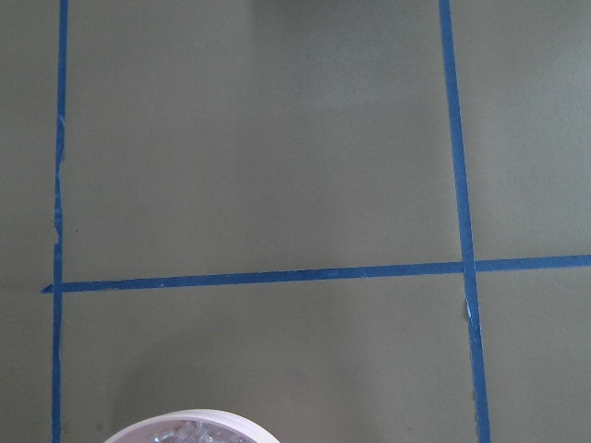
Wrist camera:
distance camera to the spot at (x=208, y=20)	17.5 in
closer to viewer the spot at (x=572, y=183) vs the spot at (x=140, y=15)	the spot at (x=572, y=183)
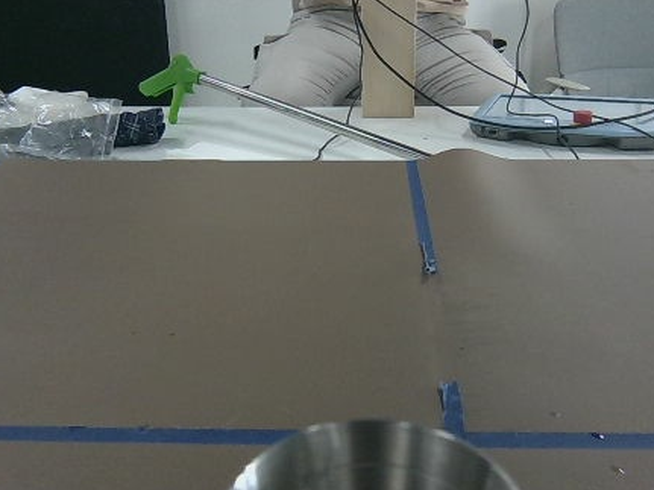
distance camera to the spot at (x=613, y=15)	89.8 in
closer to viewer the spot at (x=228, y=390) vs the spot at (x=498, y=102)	the spot at (x=228, y=390)
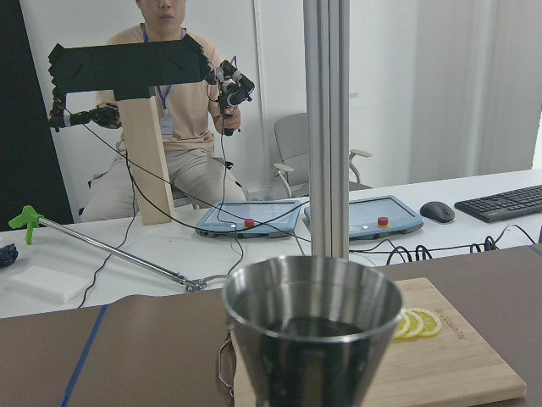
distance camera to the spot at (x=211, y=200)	57.6 in
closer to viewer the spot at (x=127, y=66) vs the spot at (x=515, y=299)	the spot at (x=515, y=299)
